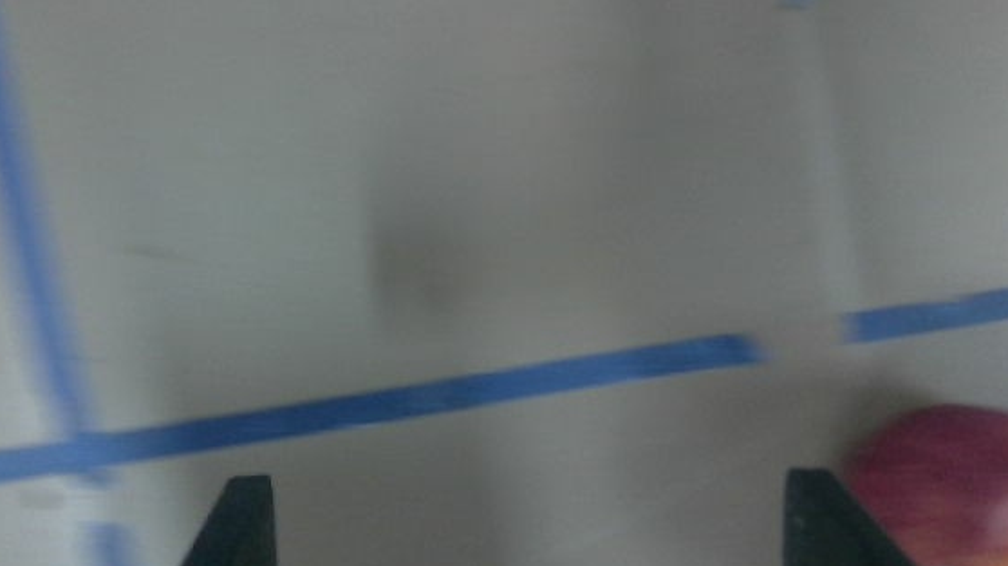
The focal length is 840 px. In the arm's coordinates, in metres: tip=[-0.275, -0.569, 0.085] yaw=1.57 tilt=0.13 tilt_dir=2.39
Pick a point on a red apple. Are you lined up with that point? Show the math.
Red apple: pixel (942, 476)
Going straight down, the gripper lands at: (473, 373)
Gap right in the picture ≈ 0.135 m
Gap up in the picture ≈ -0.031 m
Picture right, in the arm's axes = (cos(yaw), sin(yaw)) = (cos(1.57), sin(1.57)) = (0.001, 1.000)
Picture up, in the arm's axes = (-sin(yaw), cos(yaw)) = (-1.000, 0.001)
Move = gap right × picture right + gap up × picture up = 0.135 × (0.001, 1.000) + (-0.031) × (-1.000, 0.001) = (0.031, 0.135) m
Goal = tip + move = (-0.275, -0.569) + (0.031, 0.135) = (-0.244, -0.434) m
Length of the move = √(0.031² + 0.135²) = 0.139 m
Lined up (within 0.02 m)? 0.139 ≥ 0.02, so no
